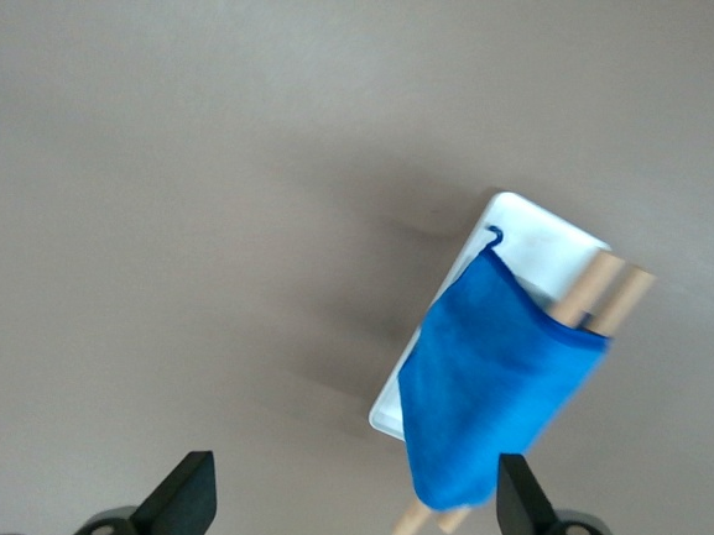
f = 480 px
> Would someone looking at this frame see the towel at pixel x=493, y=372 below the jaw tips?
No.
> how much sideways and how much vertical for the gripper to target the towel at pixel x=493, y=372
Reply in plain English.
Shift it 3.0 inches to the right and 0.3 inches up.
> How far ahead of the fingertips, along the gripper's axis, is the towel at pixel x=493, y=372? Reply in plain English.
5.3 inches along the approach axis.
